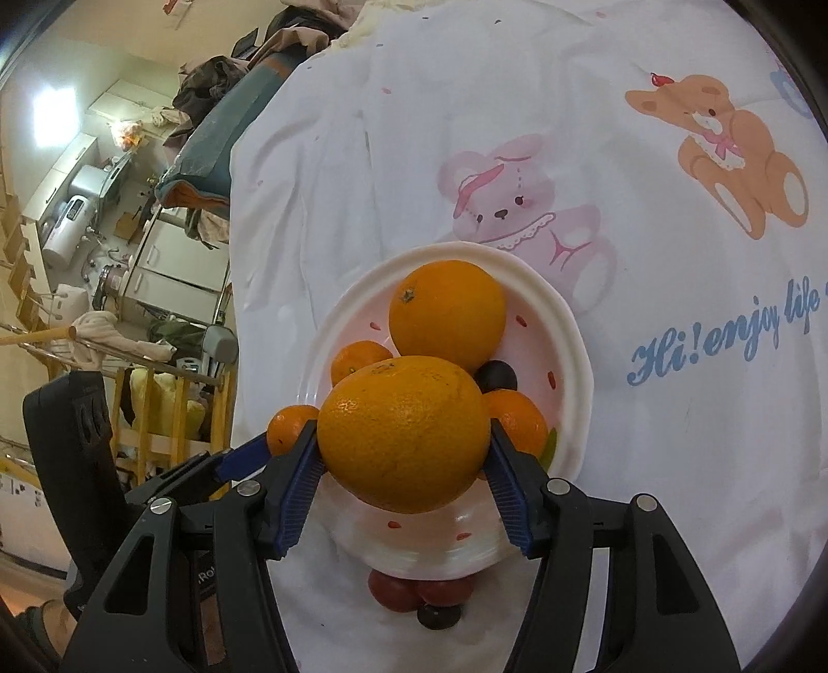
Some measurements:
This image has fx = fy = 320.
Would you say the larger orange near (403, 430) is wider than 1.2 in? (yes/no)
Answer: yes
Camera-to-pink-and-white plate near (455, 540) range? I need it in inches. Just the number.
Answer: 6
